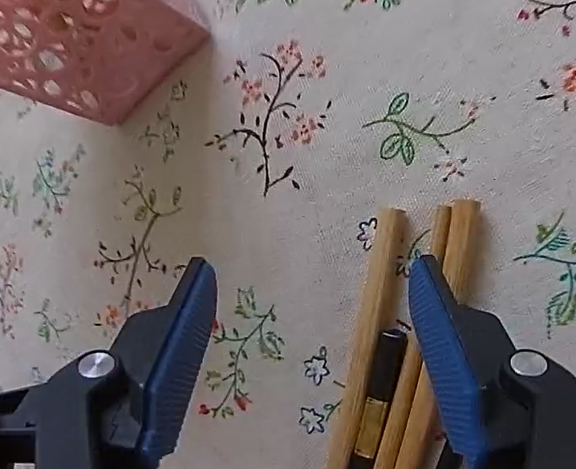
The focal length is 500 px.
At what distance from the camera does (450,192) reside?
14.1 centimetres

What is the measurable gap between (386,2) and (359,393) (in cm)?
12.9

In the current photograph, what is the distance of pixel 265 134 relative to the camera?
6.91 inches

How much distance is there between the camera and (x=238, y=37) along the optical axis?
187 mm

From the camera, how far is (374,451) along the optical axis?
0.142m

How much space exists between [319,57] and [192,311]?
106 millimetres

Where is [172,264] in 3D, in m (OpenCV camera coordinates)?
(-0.046, 0.013, 0.194)

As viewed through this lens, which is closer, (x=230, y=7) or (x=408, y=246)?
(x=408, y=246)

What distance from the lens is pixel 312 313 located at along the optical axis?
16.1 centimetres

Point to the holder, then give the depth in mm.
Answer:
[58, 20], 153 mm

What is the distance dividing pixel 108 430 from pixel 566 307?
0.116m

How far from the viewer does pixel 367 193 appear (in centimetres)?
15.4

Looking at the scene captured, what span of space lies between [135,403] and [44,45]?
5.64 inches

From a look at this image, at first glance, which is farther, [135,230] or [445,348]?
[135,230]

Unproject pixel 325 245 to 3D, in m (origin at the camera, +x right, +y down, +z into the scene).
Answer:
(0.012, 0.004, 0.161)

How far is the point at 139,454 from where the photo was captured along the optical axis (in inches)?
2.73

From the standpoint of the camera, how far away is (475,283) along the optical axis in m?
0.135

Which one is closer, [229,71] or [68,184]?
[229,71]
